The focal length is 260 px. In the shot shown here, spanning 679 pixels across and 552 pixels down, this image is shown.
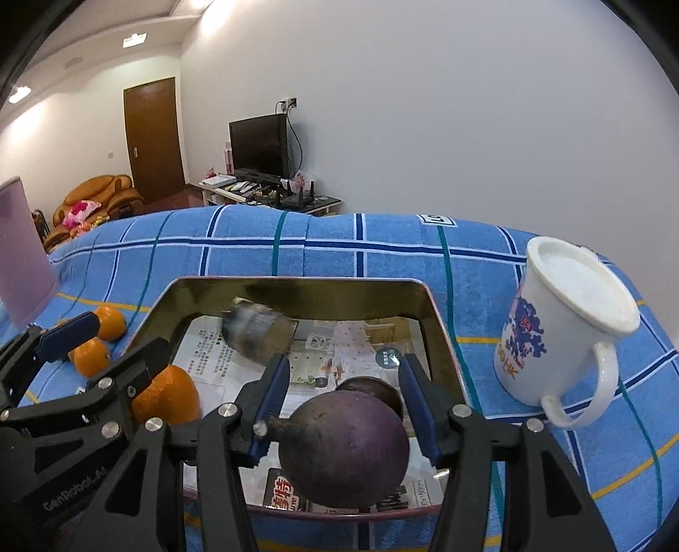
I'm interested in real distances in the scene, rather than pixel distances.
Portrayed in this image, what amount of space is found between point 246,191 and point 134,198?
200.2 centimetres

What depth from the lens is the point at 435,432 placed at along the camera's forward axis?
0.069m

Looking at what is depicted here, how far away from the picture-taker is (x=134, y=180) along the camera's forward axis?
283.6 centimetres

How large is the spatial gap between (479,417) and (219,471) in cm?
7.8

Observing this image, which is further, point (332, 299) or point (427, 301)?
point (332, 299)

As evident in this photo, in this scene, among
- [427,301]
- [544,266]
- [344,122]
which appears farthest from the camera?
[344,122]

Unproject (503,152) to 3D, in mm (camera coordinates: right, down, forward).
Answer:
(623, -541, 757)

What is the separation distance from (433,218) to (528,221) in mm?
880

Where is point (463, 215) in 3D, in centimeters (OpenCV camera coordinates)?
(52.9, -33.6, 101.8)

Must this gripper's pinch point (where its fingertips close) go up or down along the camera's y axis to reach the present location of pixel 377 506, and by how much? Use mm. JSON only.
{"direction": "down", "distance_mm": 72}

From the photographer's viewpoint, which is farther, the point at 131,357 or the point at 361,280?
the point at 361,280

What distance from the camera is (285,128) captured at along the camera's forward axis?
1362 mm

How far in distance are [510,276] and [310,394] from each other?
207 millimetres

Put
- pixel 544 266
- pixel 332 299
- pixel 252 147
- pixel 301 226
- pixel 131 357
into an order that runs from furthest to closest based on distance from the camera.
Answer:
1. pixel 252 147
2. pixel 301 226
3. pixel 332 299
4. pixel 544 266
5. pixel 131 357

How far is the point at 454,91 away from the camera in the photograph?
75.5 cm

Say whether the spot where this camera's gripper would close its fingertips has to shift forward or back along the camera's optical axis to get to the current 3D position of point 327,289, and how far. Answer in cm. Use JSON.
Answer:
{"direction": "forward", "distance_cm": 6.4}

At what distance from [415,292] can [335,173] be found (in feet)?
4.663

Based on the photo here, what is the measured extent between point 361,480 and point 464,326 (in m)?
0.169

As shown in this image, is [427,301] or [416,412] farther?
[427,301]

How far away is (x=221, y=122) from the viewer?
208.2cm

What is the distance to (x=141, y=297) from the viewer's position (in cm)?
22.4

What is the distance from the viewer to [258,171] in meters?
1.731

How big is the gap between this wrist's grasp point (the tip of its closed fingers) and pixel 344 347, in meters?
0.064

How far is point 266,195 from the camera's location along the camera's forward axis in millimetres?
1487

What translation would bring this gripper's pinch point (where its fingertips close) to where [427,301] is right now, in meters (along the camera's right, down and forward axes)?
(0.059, -0.030, 0.047)

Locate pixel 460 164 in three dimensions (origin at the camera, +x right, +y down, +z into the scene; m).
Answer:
(0.494, -0.535, 0.917)

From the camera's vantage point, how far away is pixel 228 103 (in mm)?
1858
